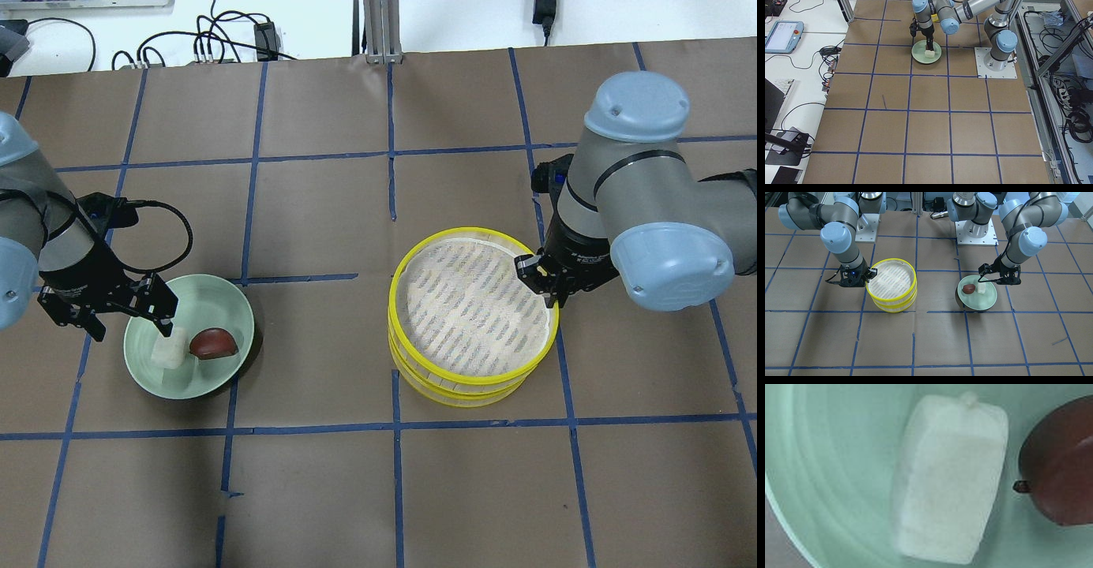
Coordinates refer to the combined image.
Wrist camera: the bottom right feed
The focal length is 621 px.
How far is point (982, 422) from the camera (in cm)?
22.1
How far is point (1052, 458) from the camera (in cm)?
23.3
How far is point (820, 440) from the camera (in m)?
0.257
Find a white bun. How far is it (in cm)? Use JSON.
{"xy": [951, 477], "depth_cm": 22.2}
